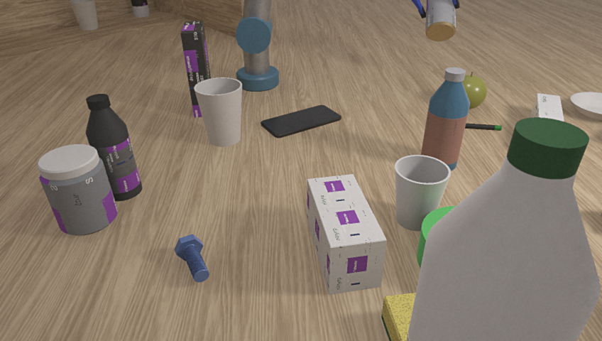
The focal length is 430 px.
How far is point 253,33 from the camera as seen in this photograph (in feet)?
3.187

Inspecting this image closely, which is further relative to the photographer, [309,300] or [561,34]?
[561,34]

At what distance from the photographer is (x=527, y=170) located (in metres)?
0.192

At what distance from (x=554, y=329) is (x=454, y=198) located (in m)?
0.485

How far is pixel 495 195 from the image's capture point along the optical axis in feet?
0.680

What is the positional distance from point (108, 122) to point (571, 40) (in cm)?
141.7

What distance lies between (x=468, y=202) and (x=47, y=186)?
53.4 cm

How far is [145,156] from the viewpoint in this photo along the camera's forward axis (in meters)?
0.789

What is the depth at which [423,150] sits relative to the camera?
74.0 centimetres

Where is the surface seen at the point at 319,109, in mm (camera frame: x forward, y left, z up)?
(932, -41, 132)

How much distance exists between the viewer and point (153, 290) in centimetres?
52.0

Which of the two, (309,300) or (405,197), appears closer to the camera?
(309,300)

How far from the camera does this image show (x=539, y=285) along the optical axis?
0.197m

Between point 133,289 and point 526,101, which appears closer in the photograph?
point 133,289

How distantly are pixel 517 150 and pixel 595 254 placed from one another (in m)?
0.483

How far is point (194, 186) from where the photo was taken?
2.315 feet

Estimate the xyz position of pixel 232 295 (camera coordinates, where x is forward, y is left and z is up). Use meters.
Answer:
(0.512, 0.082, -0.150)
